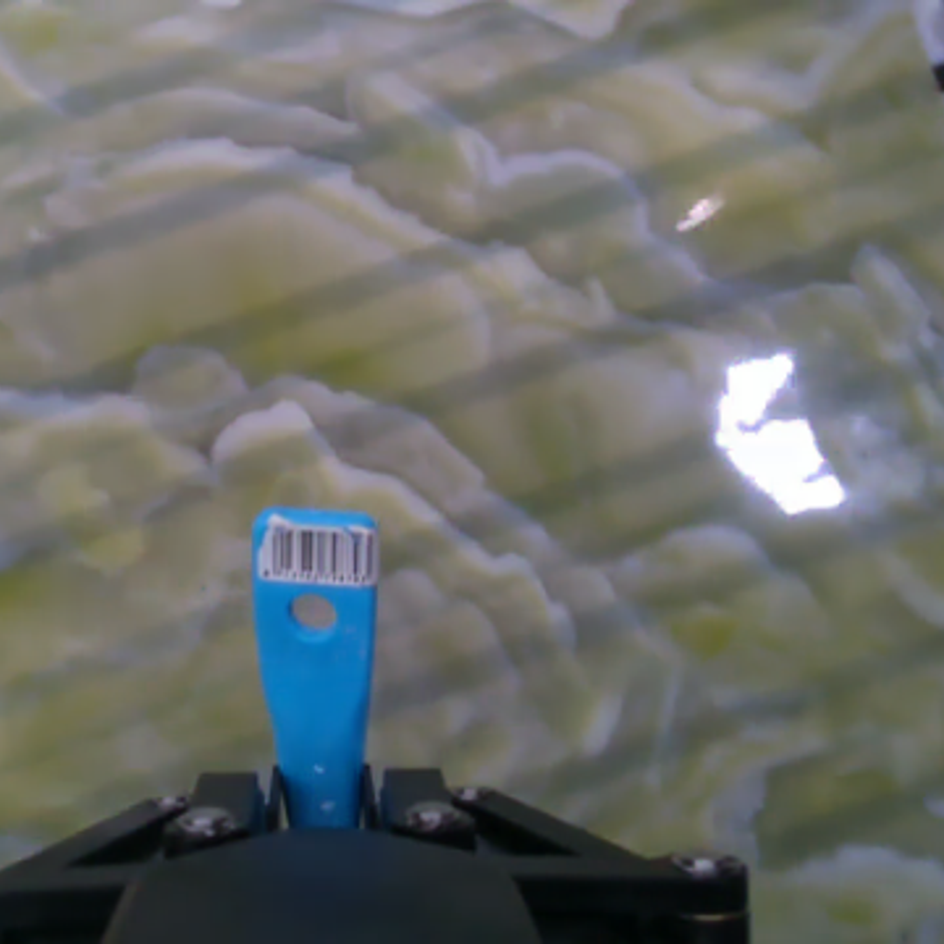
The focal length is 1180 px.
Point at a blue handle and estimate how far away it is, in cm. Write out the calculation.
Position in the image: (315, 546)
Opposite edges: (260, 668), (371, 668)
Span in pixels = 371 - 260 = 111 px
True span ~ 1.5 cm
Depth = focal length * true span / span in pixels = 1180 * 1.5 / 111 = 15.9 cm
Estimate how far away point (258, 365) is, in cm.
35.9
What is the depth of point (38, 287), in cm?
35.8
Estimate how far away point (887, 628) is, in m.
0.36
